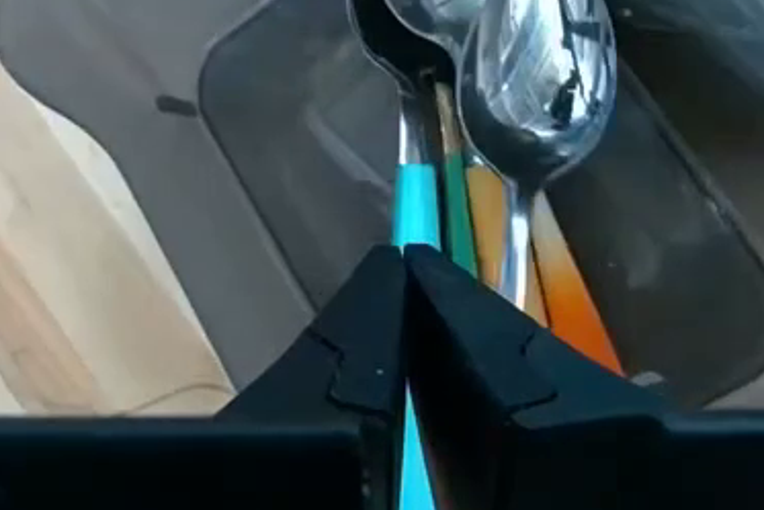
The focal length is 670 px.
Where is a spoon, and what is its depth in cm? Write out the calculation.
Location: (539, 66)
Edges: (458, 89), (589, 151)
Size in the image = √((589 − 458)² + (151 − 89)²) = 145 px
True size ≈ 3.5 cm
Distance from the camera = focal length × true size / size in the image = 670 × 3.5 / 145 = 16.2 cm
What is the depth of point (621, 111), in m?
0.198
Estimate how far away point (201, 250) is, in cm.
23.4
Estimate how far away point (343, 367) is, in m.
0.066
